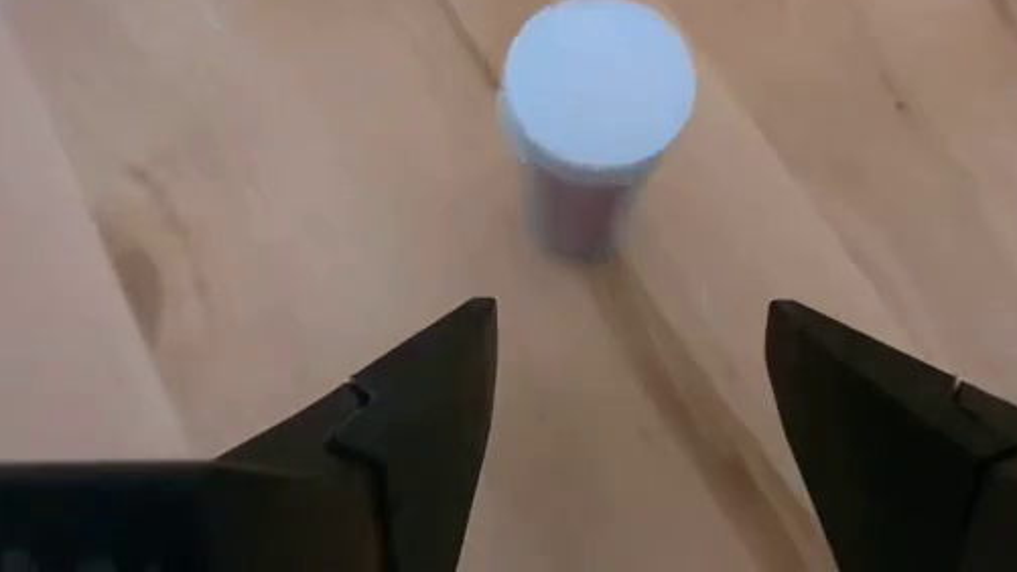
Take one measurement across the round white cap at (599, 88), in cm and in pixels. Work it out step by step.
True size: about 2.6 cm
Edges: (502, 88), (695, 88)
Apparent size = 695 - 502 = 193 px
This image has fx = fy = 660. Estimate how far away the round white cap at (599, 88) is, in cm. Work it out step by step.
Distance from the camera = focal length * true size / apparent size = 660 * 2.6 / 193 = 8.9 cm
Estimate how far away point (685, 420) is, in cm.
13.9
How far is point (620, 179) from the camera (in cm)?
8.9
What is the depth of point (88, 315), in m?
0.14
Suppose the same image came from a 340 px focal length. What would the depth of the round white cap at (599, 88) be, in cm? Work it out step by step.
Distance from the camera = focal length * true size / apparent size = 340 * 2.6 / 193 = 4.6 cm
